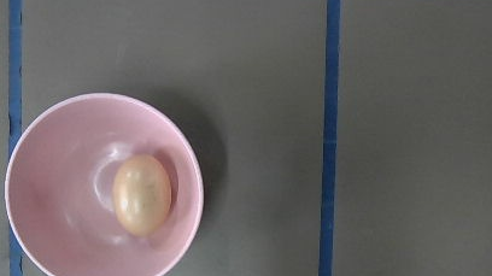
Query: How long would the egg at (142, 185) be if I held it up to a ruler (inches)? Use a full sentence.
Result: End to end, the egg at (142, 185) spans about 2.3 inches.
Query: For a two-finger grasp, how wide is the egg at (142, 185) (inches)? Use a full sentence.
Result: A gripper closing on the egg at (142, 185) needs an opening of about 1.6 inches.
